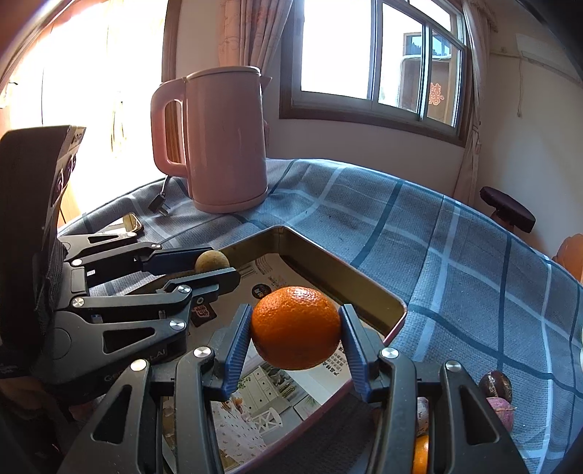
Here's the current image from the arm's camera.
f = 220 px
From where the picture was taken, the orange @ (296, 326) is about 9 centimeters away.
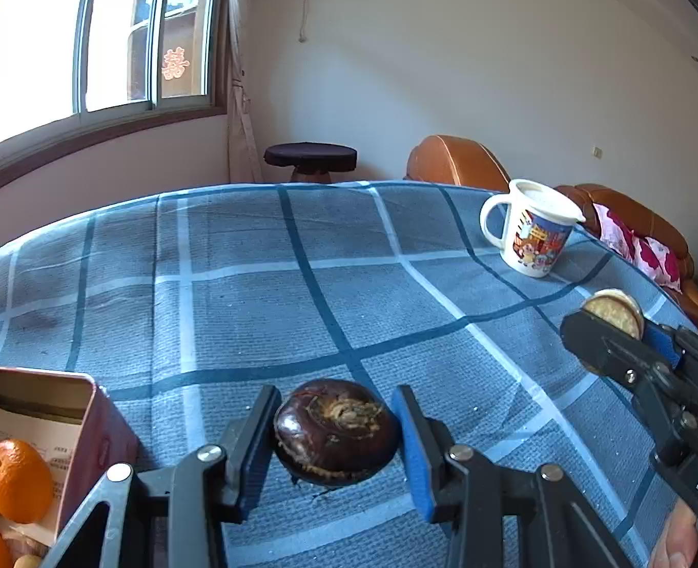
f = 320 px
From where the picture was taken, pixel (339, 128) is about 216 centimeters away.
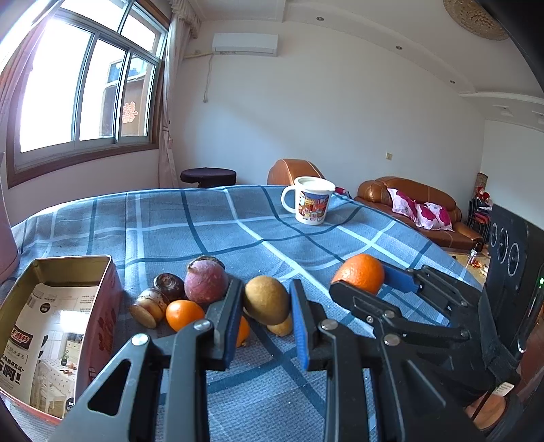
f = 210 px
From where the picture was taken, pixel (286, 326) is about 18 centimeters away.
